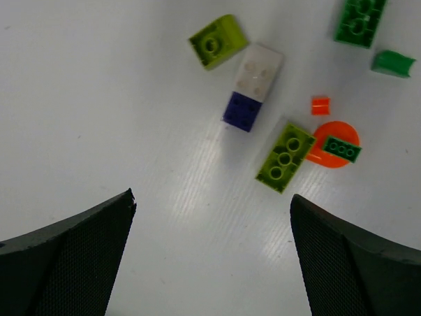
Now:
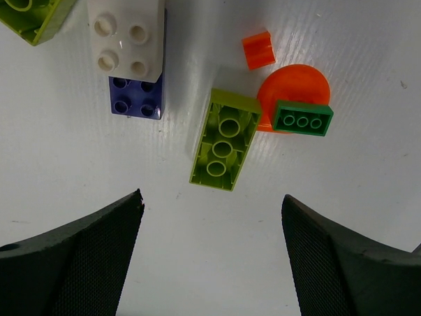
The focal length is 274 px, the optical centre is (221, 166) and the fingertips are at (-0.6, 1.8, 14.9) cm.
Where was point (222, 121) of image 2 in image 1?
[289, 140]
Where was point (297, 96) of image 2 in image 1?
[340, 137]
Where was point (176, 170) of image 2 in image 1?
[243, 175]
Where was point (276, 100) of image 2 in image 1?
[326, 135]
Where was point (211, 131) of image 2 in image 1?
[279, 148]
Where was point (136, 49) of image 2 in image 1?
[260, 81]
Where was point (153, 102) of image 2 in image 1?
[250, 119]
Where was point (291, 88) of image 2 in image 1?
[336, 132]
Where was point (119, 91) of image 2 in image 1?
[233, 107]
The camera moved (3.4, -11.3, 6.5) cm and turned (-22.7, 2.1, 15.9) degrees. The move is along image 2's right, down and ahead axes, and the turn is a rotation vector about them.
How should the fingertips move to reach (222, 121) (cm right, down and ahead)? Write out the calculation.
Match in image 1: (289, 140)
Lens distortion: small
With the camera's turn undone = (289, 140) rotated by (22.7, -2.1, -15.9) degrees = (260, 2)
Disparity in y = 2 - 121 = -119 px
Pixels from centre = 2 - 166 = -164 px
Depth = (focal length * move down - pixels from centre * move ahead) / disparity = (274 * (-11.3) - (-164) * 6.5) / (-119) = (-3096.2 - (-1066)) / (-119) = -2030.2 / (-119) = 17.1 cm
Right of the camera = (x - centre x) * depth / focal length = (222 - 221) * 17.1 / 274 = 0.1 cm
Down from the camera = (y - centre y) * depth / focal length = (121 - 166) * 17.1 / 274 = -2.8 cm
From the fingertips = (right, down, depth) - fingertips = (0.1, -2.8, 17.1) - (-0.6, 1.8, 14.9) = (0.7, -4.6, 2.2) cm
If I closed now, would that point be between the fingertips? no
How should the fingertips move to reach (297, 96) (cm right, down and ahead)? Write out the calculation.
Match in image 1: (340, 137)
Lens distortion: small
With the camera's turn undone = (340, 137) rotated by (22.7, -2.1, -15.9) degrees = (315, -19)
Disparity in y = -19 - 96 = -115 px
Pixels from centre = -19 - 166 = -185 px
Depth = (focal length * move down - pixels from centre * move ahead) / disparity = (274 * (-11.3) - (-185) * 6.5) / (-115) = (-3096.2 - (-1202.5)) / (-115) = -1893.7 / (-115) = 16.5 cm
Right of the camera = (x - centre x) * depth / focal length = (297 - 221) * 16.5 / 274 = 4.6 cm
Down from the camera = (y - centre y) * depth / focal length = (96 - 166) * 16.5 / 274 = -4.2 cm
From the fingertips = (right, down, depth) - fingertips = (4.6, -4.2, 16.5) - (-0.6, 1.8, 14.9) = (5.2, -6.0, 1.6) cm
If I closed now, would that point be between the fingertips? no
